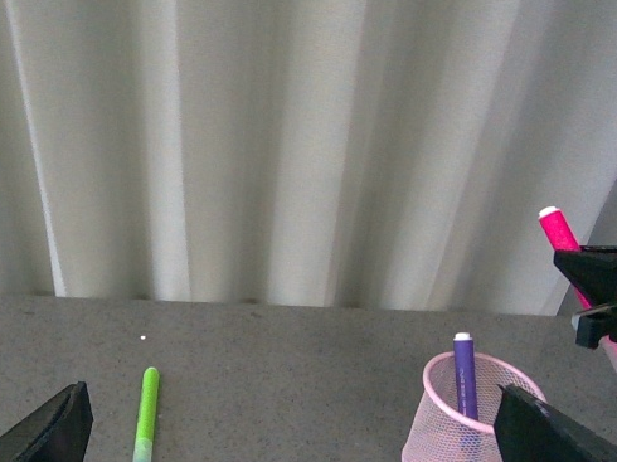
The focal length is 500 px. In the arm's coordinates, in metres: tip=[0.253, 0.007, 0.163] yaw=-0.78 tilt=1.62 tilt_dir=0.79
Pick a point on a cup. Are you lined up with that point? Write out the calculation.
Cup: at (464, 437)
Going straight down, the gripper lands: below the image
Gap right in the image ≈ 0.158 m
Gap up in the image ≈ 0.193 m
Image right, in the arm's axes = (cos(yaw), sin(yaw)) = (cos(-0.78), sin(-0.78)) = (0.711, -0.703)
Image up, in the arm's axes = (-sin(yaw), cos(yaw)) = (0.703, 0.711)
Move = gap right × image right + gap up × image up = 0.158 × (0.711, -0.703) + 0.193 × (0.703, 0.711) = (0.248, 0.026) m
Goal = tip + move = (0.253, 0.007) + (0.248, 0.026) = (0.501, 0.033) m
Distance to move = √(0.248² + 0.026²) = 0.249 m
Lined up (within 0.02 m)? 0.249 ≥ 0.02, so no
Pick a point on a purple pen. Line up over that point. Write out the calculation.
Purple pen: at (464, 374)
Going straight down, the gripper lands: below the image
Gap right in the image ≈ 0.174 m
Gap up in the image ≈ 0.244 m
Image right, in the arm's axes = (cos(yaw), sin(yaw)) = (cos(-0.78), sin(-0.78)) = (0.711, -0.703)
Image up, in the arm's axes = (-sin(yaw), cos(yaw)) = (0.703, 0.711)
Move = gap right × image right + gap up × image up = 0.174 × (0.711, -0.703) + 0.244 × (0.703, 0.711) = (0.295, 0.051) m
Goal = tip + move = (0.253, 0.007) + (0.295, 0.051) = (0.548, 0.058) m
Distance to move = √(0.295² + 0.051²) = 0.299 m
Already lined up (within 0.02 m)? 0.299 ≥ 0.02, so no
